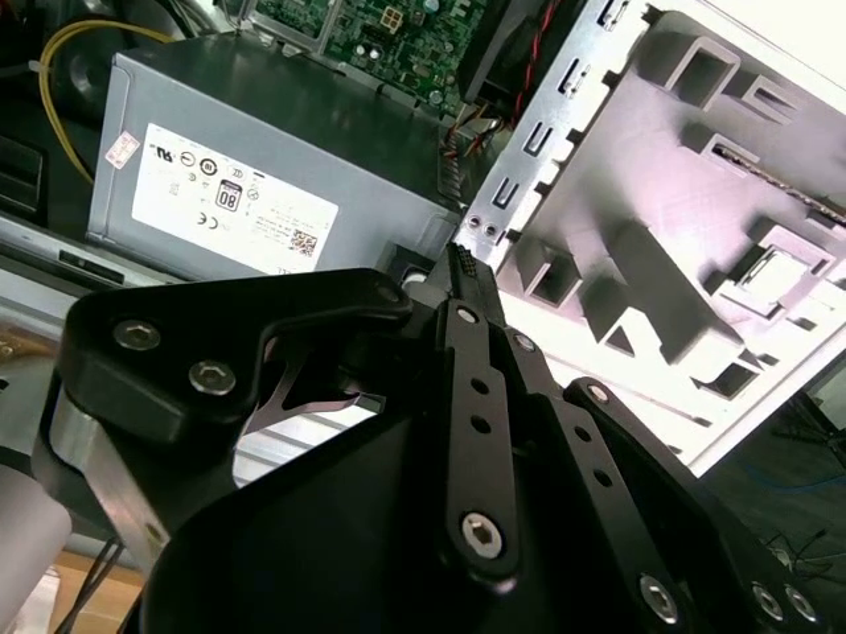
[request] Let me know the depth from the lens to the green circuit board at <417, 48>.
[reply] 30.6 cm from the camera.
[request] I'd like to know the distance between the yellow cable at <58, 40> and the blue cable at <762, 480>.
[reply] Estimated: 206.7 cm.
